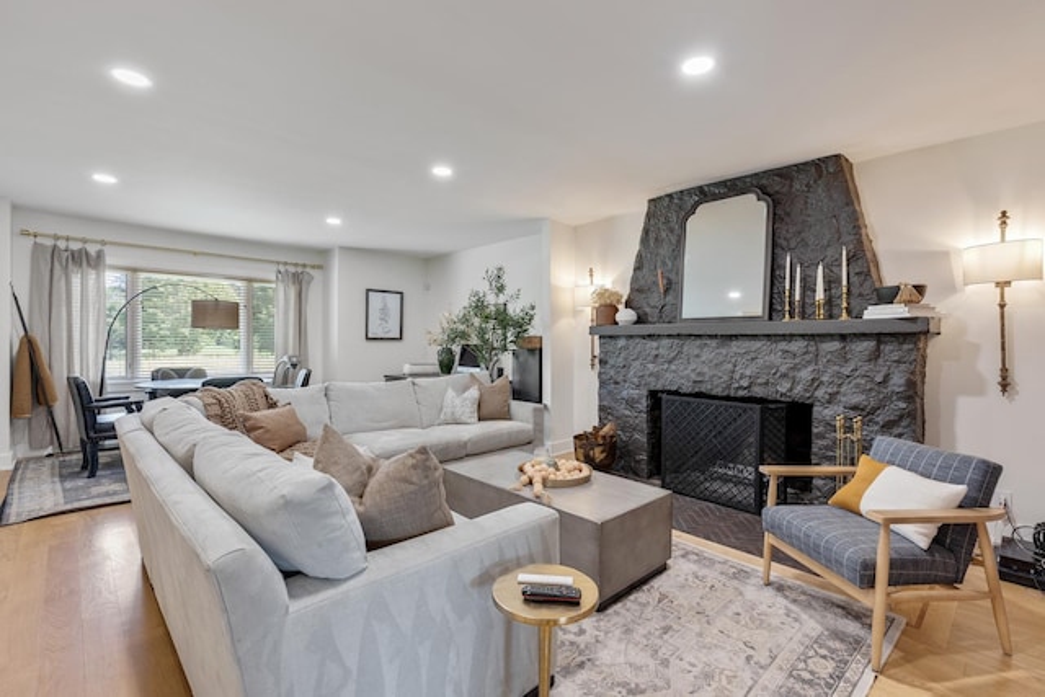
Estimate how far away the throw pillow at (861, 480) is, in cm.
240.8
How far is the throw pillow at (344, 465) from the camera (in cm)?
167.7
